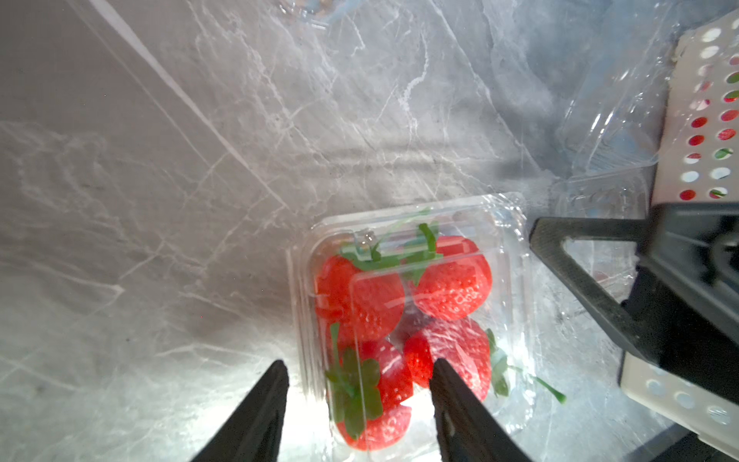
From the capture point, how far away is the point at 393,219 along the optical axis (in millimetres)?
143

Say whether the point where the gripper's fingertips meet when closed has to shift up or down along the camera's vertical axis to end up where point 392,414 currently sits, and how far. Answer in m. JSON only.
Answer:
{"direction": "down", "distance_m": 0.018}

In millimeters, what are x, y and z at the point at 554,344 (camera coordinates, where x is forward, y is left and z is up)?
(194, -144, -83)

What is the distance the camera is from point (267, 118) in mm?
119

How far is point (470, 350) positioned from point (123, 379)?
0.470ft

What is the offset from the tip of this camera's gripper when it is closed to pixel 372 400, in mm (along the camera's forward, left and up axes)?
(4, -4, -12)

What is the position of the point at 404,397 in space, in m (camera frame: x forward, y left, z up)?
(0.104, -0.017, -0.064)

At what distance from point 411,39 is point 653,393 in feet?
0.998

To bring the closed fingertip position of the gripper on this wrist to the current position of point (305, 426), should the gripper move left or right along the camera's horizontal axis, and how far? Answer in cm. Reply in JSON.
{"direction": "left", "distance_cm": 2.9}

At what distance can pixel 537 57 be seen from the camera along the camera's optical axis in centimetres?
17.9

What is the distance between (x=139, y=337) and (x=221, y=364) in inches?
1.31

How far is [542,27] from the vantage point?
0.180 metres

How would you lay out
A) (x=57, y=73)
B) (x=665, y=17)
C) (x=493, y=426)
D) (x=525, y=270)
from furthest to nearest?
(x=665, y=17), (x=525, y=270), (x=57, y=73), (x=493, y=426)

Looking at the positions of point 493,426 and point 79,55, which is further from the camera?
point 79,55

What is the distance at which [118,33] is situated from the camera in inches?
3.89

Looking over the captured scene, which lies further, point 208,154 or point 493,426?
point 208,154

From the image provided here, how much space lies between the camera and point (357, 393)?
0.099 meters

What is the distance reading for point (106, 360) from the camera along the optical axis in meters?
0.100

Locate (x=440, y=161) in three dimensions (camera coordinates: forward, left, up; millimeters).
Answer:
(153, -45, 36)

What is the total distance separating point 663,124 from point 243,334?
0.376 meters

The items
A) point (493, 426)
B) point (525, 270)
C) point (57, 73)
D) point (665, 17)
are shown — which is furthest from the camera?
point (665, 17)

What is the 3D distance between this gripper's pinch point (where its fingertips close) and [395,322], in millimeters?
22

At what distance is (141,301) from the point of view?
0.104 meters

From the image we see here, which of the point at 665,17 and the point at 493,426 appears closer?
the point at 493,426

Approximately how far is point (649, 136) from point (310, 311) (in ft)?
1.055

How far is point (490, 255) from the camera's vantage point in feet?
0.552
